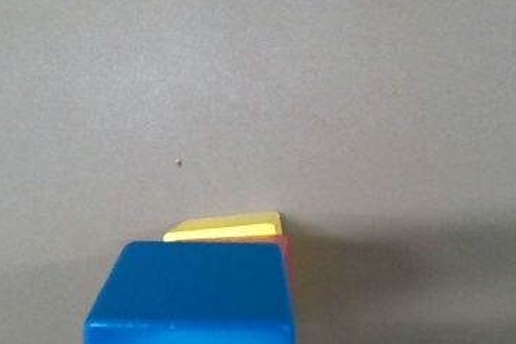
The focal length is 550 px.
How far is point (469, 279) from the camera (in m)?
0.272
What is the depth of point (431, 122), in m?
0.268
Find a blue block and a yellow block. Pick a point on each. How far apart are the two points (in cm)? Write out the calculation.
Blue block: pixel (190, 331), depth: about 12.8 cm
Yellow block: pixel (258, 223), depth: about 26.3 cm
Difference in the image plane: about 2.7 cm
Depth difference = 26.3 - 12.8 = 13.5 cm
Straight-line distance = sqrt(difference in the image plane^2 + depth difference^2) = sqrt(2.7^2 + 13.5^2) = 13.8 cm
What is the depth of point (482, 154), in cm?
26.7
